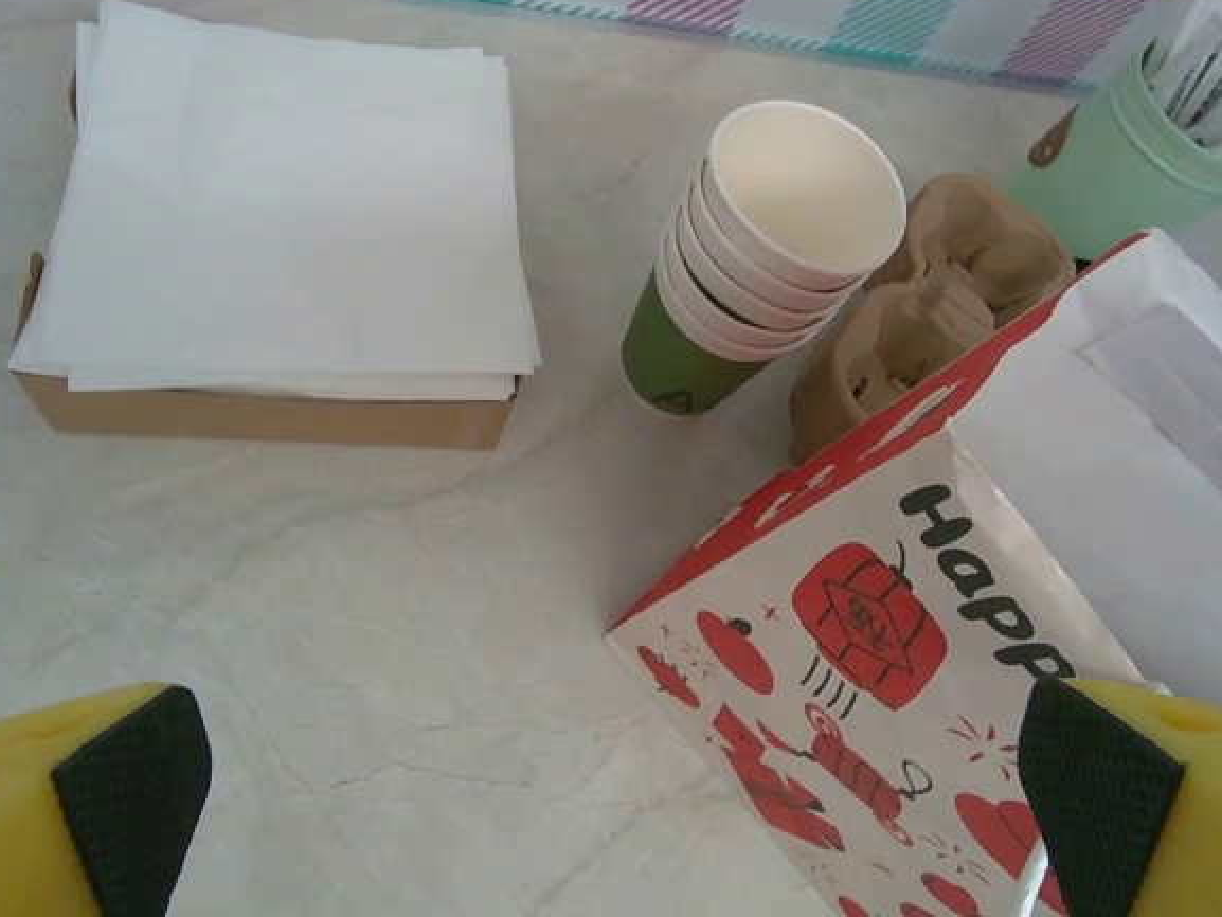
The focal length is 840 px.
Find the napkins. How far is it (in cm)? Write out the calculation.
Pixel: (282, 198)
Opposite edges: (66, 192), (520, 253)
Span in the image = sqrt((520 - 66)**2 + (253 - 192)**2) = 458 px
True span ~ 20.2 cm
Depth = focal length * true span / span in the image = 840 * 20.2 / 458 = 37.0 cm
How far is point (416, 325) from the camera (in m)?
0.380
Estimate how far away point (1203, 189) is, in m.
0.485
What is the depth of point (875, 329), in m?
0.431
